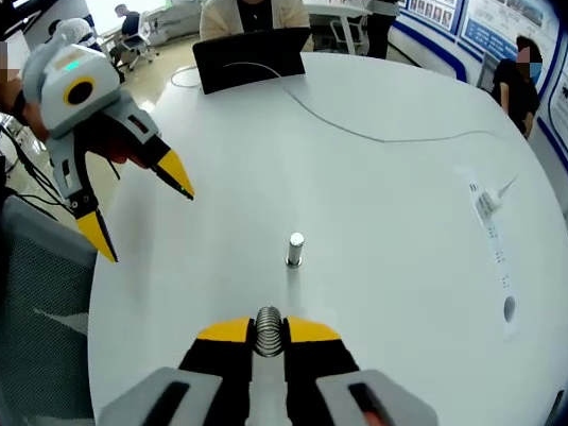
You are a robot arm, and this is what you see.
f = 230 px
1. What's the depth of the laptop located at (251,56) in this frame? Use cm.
36.5
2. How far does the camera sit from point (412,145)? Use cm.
32.2
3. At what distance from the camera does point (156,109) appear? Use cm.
38.5
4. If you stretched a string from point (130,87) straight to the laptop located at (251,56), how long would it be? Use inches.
112.7
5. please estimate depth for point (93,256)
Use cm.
22.9
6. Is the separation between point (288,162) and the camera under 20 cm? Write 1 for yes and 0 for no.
0
